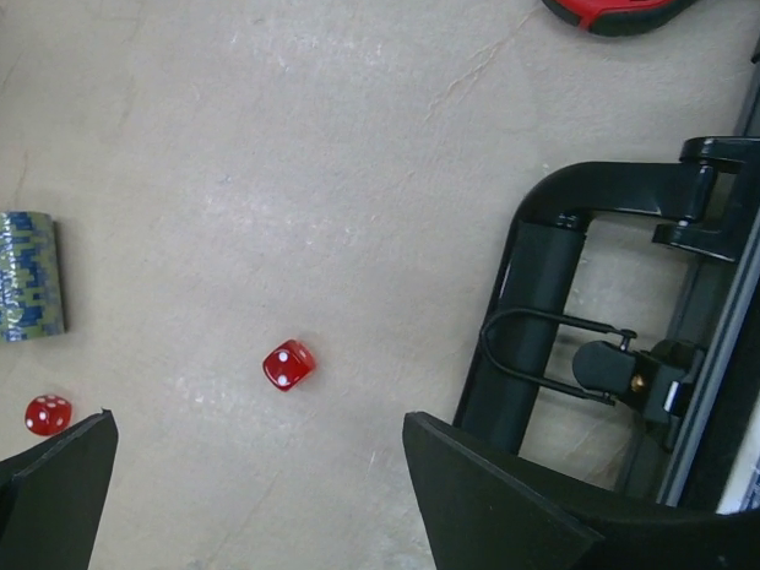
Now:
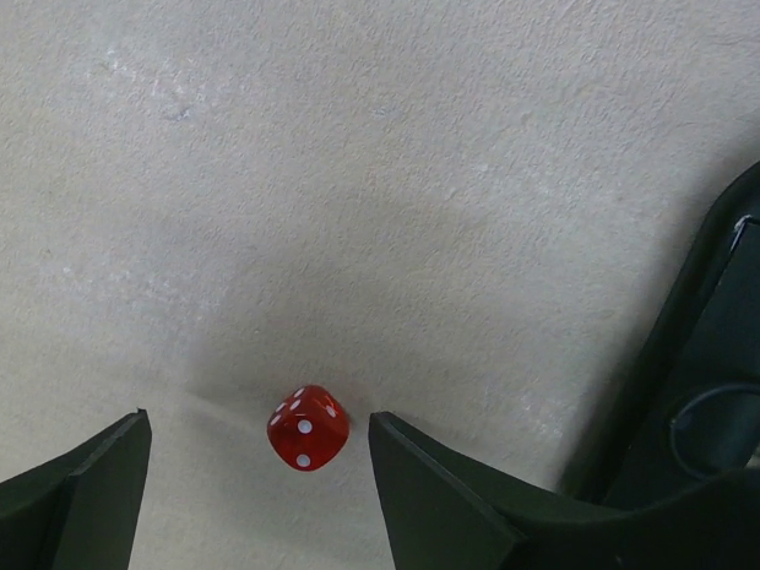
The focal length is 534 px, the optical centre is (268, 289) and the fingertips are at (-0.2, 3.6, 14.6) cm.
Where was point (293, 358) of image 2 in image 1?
[283, 325]
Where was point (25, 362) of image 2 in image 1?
[123, 332]
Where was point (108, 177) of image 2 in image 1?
[184, 215]
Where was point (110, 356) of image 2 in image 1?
[175, 326]
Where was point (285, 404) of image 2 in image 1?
[273, 350]
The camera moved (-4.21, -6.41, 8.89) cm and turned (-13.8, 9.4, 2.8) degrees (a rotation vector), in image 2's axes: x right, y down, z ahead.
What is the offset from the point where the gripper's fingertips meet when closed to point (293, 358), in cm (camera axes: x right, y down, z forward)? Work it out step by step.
Same point in image 1: (283, 325)
Lens distortion: small
With the camera's turn undone = (283, 325) rotated by (13.8, -9.4, -2.8) degrees = (193, 196)
Disparity in y = 196 − 358 = -162 px
Pixels from centre = 196 − 289 = -93 px
Depth = (focal length × move down − pixels from centre × move ahead) ÷ disparity = (534 × (-6.41) − (-93) × 8.89) ÷ (-162) = (-3422.94 − (-826.77)) ÷ (-162) = -2596.17 ÷ (-162) = 16.0 cm
Right of the camera = (x − centre x) × depth ÷ focal length = (293 − 268) × 16.0 ÷ 534 = 0.7 cm
Down from the camera = (y − centre y) × depth ÷ focal length = (358 − 289) × 16.0 ÷ 534 = 2.1 cm
Offset = (right, down, depth) − fingertips = (0.7, 2.1, 16.0) − (-0.2, 3.6, 14.6) = (0.9, -1.5, 1.4) cm
Would closing now pinch that exact spot? no
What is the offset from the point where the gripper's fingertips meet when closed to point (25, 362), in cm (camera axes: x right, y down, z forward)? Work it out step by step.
Same point in image 1: (123, 332)
Lens distortion: small
With the camera's turn undone = (123, 332) rotated by (13.8, -9.4, -2.8) degrees = (21, 211)
Disparity in y = 211 − 362 = -151 px
Pixels from centre = 211 − 289 = -78 px
Depth = (focal length × move down − pixels from centre × move ahead) ÷ disparity = (534 × (-6.41) − (-78) × 8.89) ÷ (-151) = (-3422.94 − (-693.42)) ÷ (-151) = -2729.52 ÷ (-151) = 18.1 cm
Right of the camera = (x − centre x) × depth ÷ focal length = (25 − 268) × 18.1 ÷ 534 = -8.2 cm
Down from the camera = (y − centre y) × depth ÷ focal length = (362 − 289) × 18.1 ÷ 534 = 2.5 cm
Offset = (right, down, depth) − fingertips = (-8.2, 2.5, 18.1) − (-0.2, 3.6, 14.6) = (-8.0, -1.1, 3.5) cm
Would closing now pinch that exact spot? no
